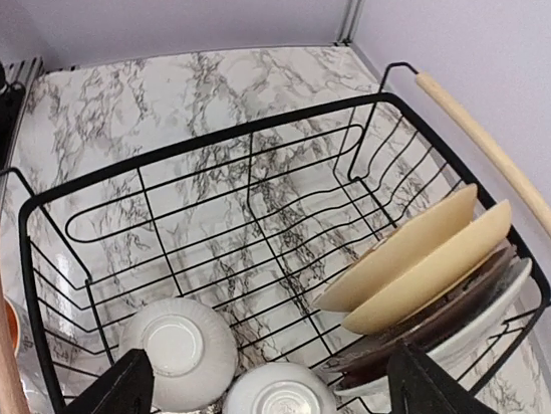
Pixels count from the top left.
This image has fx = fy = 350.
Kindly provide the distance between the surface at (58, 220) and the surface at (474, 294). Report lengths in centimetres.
approximately 46.9 centimetres
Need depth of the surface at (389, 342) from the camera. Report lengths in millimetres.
approximately 218 millimetres
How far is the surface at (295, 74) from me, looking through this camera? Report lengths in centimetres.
approximately 64.2 centimetres
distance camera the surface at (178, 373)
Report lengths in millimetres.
approximately 256 millimetres
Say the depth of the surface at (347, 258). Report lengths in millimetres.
approximately 439 millimetres
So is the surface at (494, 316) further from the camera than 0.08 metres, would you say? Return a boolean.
true
